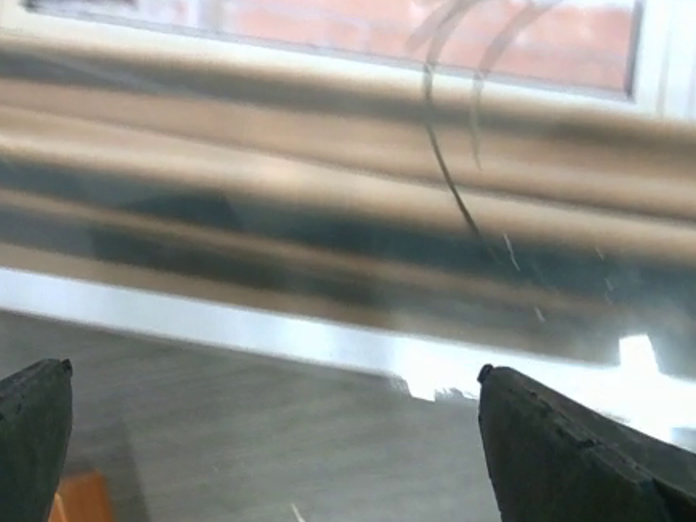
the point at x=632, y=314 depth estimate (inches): 11
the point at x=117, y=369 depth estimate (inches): 11
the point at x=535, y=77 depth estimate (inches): 12
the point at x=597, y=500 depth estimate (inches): 4
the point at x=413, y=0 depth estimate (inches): 12
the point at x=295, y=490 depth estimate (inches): 11
